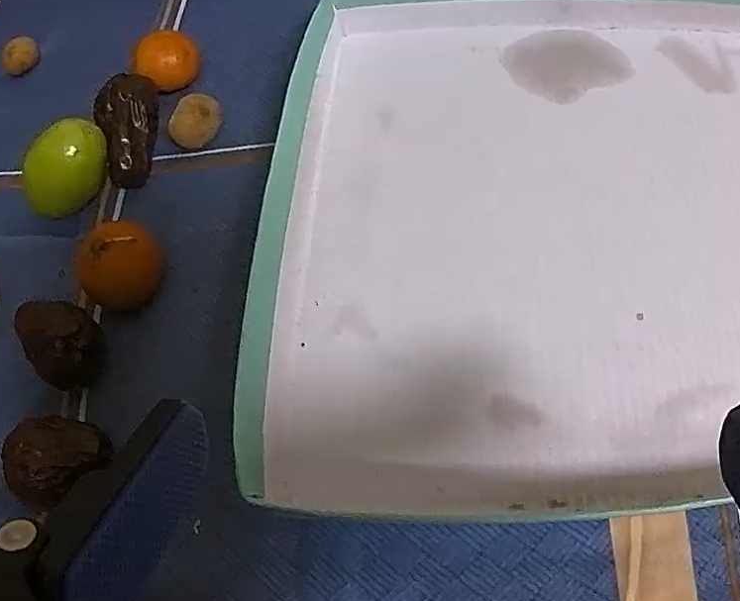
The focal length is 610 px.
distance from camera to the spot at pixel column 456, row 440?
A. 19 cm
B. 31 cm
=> A
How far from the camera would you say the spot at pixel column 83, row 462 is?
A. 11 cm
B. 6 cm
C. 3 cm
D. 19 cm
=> D
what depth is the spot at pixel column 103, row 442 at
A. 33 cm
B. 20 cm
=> B
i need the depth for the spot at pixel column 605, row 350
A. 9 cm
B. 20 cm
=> B
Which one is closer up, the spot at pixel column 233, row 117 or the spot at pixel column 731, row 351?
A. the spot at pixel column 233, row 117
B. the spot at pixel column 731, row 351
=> B
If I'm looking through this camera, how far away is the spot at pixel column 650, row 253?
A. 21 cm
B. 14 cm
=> A
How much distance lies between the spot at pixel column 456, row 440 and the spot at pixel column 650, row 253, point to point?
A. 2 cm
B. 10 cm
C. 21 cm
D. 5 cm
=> B
